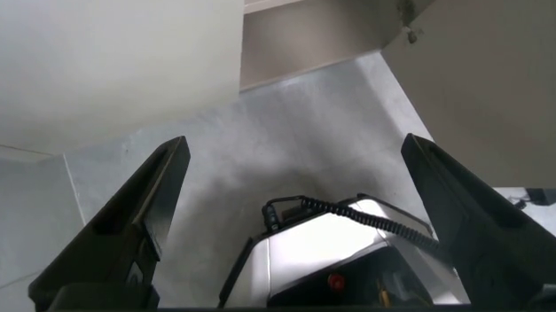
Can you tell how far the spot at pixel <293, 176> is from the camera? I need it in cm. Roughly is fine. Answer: Approximately 74 centimeters
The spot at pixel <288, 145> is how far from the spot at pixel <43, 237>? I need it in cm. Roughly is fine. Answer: Approximately 54 centimeters
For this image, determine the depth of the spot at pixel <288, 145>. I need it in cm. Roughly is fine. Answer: Approximately 74 centimeters
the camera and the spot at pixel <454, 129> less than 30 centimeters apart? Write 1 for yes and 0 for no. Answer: 0
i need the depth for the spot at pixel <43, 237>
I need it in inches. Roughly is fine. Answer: Approximately 20 inches
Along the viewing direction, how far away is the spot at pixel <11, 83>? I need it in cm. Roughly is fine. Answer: Approximately 27 centimeters
